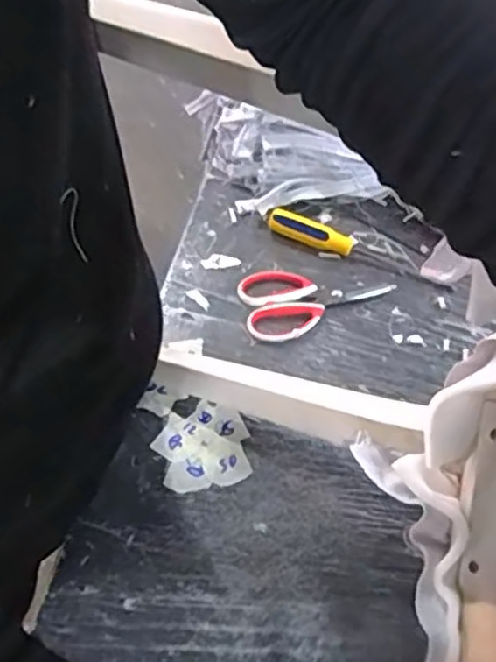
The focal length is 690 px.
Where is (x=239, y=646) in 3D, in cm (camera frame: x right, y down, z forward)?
(-0.8, 28.9, 63.9)

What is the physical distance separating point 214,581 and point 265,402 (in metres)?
0.179

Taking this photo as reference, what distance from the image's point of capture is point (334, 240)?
2.949 ft

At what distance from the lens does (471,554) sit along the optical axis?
2.053 feet

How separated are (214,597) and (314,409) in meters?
0.202

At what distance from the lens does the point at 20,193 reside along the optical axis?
291mm

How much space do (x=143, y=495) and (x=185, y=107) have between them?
709mm

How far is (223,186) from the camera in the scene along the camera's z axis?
976mm

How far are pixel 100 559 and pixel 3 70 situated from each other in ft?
1.748

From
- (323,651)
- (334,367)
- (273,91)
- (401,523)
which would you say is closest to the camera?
(273,91)

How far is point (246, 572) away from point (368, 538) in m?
0.128

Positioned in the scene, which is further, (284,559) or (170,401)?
(170,401)

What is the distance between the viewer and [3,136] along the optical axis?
0.853 feet

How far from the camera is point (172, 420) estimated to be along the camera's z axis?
30.01 inches

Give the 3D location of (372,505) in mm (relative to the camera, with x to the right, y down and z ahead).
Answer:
(129, 181, 716)

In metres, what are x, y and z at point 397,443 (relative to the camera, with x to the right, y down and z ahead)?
(0.143, 0.107, 0.658)

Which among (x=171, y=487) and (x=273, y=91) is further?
(x=171, y=487)

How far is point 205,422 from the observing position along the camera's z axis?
764 millimetres

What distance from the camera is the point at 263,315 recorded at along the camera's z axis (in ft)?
2.750

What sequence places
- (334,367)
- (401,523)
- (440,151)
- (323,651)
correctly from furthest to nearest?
(334,367)
(401,523)
(323,651)
(440,151)

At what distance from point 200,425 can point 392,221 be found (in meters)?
0.398

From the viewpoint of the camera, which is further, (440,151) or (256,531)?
(256,531)

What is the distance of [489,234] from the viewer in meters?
0.256
